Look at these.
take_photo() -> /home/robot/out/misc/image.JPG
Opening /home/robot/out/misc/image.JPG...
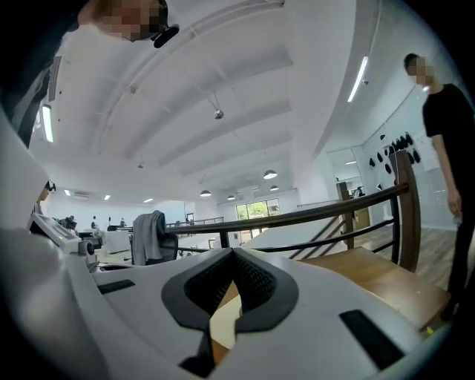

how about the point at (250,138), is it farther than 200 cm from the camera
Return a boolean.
True
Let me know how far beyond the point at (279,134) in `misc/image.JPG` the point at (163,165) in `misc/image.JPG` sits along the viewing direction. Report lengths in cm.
74 cm
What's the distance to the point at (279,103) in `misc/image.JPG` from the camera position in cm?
245 cm
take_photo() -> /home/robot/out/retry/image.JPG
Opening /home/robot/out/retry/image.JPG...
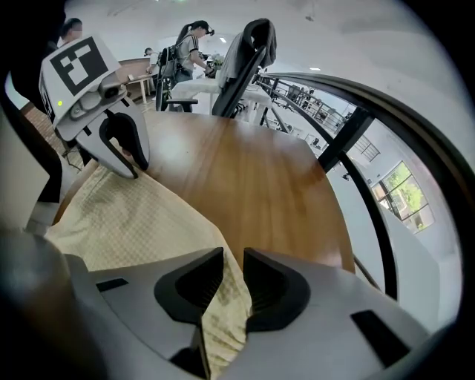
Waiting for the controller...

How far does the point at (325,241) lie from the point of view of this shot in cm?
15 cm
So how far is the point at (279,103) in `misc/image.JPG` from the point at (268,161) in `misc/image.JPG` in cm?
299 cm
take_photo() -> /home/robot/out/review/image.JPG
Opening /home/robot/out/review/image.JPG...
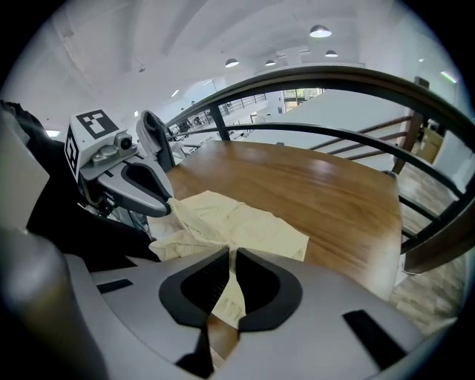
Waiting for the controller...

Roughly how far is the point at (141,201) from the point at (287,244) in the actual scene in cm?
23 cm
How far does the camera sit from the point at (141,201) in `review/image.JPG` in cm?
11 cm
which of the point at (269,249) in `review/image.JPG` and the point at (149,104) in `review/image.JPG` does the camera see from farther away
The point at (149,104) in `review/image.JPG`
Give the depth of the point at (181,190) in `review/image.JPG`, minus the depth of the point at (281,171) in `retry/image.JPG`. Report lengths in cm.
21 cm
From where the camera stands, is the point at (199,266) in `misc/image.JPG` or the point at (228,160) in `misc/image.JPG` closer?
The point at (199,266) in `misc/image.JPG`
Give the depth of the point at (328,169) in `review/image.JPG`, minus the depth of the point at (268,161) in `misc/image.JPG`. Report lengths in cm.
-501 cm
